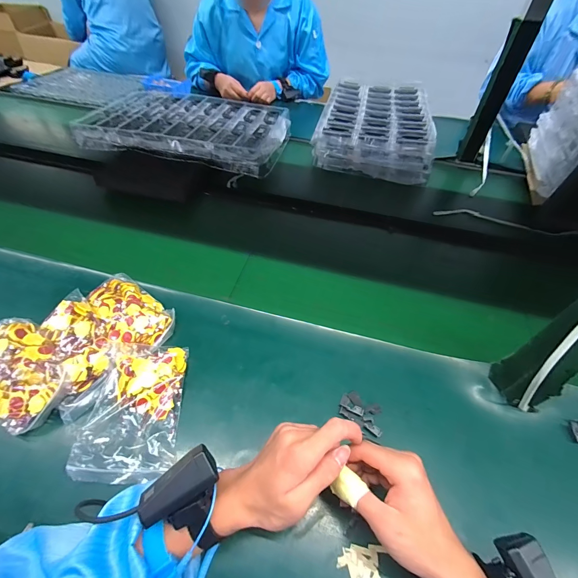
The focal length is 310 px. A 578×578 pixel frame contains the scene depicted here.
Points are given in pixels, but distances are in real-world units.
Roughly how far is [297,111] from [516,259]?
898 mm

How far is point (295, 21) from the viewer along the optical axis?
1026 mm

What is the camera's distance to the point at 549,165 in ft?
2.369

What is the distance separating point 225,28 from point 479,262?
1.093 metres

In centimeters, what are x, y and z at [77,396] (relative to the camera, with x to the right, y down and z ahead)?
(-28.0, 14.3, 40.6)

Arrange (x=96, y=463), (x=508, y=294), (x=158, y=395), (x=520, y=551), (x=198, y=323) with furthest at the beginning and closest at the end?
1. (x=508, y=294)
2. (x=198, y=323)
3. (x=158, y=395)
4. (x=96, y=463)
5. (x=520, y=551)

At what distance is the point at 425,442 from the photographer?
0.403 metres

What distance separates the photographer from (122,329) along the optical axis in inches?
17.52

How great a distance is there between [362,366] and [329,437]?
0.184 metres

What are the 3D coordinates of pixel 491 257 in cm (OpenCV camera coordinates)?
(44.3, -6.9, 68.3)

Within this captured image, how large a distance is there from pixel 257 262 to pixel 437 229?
1.442 ft

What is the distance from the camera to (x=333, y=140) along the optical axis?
0.770m

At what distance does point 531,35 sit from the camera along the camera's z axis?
0.639 meters

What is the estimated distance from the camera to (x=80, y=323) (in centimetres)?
43.4

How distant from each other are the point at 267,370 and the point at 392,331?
0.255 metres

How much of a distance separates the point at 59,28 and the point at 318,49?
6.053 ft

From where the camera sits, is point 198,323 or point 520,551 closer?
point 520,551

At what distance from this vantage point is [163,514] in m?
0.267

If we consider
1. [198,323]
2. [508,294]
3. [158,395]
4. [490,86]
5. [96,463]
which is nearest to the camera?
[96,463]

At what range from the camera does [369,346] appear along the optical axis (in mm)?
463

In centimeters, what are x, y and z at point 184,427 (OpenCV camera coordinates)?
(-13.4, 17.7, 39.4)

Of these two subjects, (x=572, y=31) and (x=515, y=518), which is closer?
(x=515, y=518)

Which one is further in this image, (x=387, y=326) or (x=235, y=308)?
(x=387, y=326)
